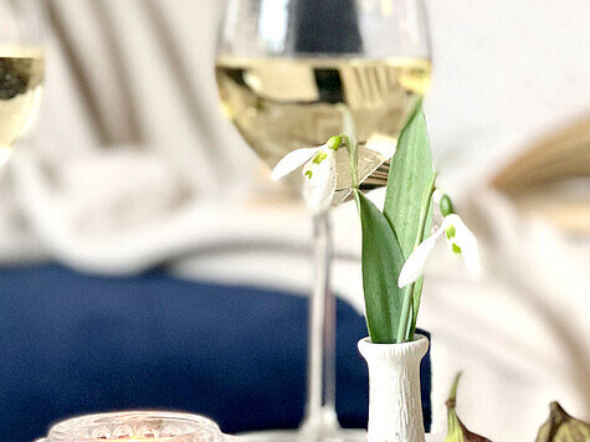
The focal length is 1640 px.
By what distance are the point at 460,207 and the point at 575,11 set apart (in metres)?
0.56

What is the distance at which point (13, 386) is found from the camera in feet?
4.76

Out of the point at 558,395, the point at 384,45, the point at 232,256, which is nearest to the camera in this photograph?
the point at 384,45

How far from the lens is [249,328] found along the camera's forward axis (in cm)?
145

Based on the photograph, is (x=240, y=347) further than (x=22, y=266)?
No

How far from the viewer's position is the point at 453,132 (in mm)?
2031

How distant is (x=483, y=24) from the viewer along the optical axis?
206 cm

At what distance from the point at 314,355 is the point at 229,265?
0.88 meters

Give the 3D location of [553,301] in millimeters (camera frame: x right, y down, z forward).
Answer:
(241, 75, 1515)

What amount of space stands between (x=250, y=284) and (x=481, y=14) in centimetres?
63

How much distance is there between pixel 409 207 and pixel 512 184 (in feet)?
4.33

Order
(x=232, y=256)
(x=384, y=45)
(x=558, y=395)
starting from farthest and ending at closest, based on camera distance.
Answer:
(x=232, y=256), (x=558, y=395), (x=384, y=45)

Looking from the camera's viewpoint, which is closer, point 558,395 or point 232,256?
point 558,395

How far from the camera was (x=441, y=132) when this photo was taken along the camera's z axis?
200 centimetres

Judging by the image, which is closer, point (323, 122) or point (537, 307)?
point (323, 122)

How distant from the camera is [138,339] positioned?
145cm

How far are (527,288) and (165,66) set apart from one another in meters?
0.74

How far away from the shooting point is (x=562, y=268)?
1.54 m

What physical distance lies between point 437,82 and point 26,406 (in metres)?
0.78

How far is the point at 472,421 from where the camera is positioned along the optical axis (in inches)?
29.3

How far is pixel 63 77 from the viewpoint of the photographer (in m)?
2.01

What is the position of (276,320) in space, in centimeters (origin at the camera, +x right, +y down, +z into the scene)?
(-2, 9, 146)

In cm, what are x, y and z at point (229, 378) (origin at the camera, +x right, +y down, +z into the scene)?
(-6, 14, 143)
